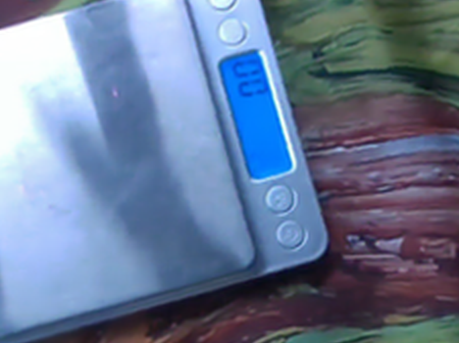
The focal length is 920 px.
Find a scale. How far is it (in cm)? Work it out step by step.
Position in the image: (107, 141)
Opposite edges: (66, 13), (150, 305)
Span in the image = √((150 − 66)² + (305 − 13)²) = 304 px
Actual span ≈ 10.3 cm
Distance from the camera = focal length × actual span / span in the image = 920 × 10.3 / 304 = 31.2 cm
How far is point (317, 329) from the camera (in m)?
0.307
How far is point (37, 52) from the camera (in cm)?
31.2
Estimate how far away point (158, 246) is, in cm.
30.3
